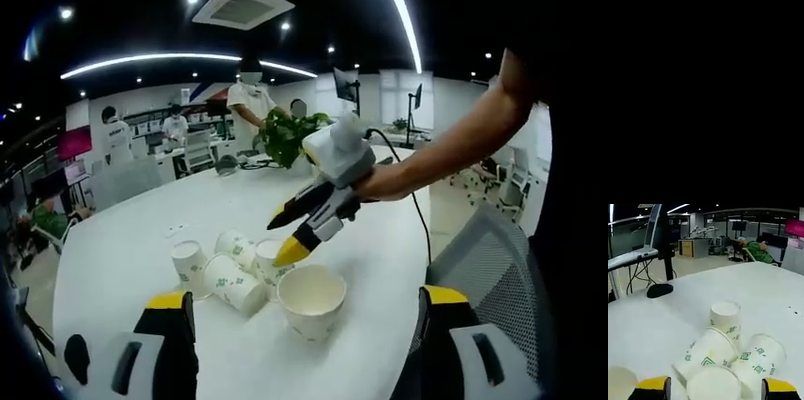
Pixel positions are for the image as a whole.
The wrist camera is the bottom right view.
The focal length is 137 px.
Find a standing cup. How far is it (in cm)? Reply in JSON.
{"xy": [726, 318], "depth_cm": 22.2}
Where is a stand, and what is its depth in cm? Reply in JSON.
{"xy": [668, 267], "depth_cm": 62.6}
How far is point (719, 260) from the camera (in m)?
4.136
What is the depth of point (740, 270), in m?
0.772
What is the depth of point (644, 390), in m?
0.074
